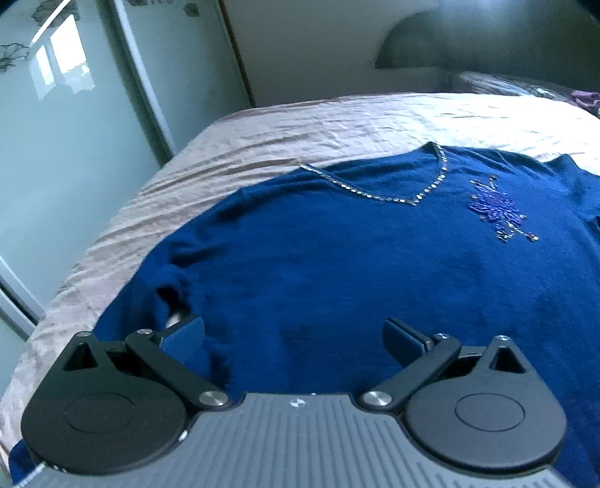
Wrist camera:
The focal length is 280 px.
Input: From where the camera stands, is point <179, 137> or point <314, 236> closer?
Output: point <314, 236>
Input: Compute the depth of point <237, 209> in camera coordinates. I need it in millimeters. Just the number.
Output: 305
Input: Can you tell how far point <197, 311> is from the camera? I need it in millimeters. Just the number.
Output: 207
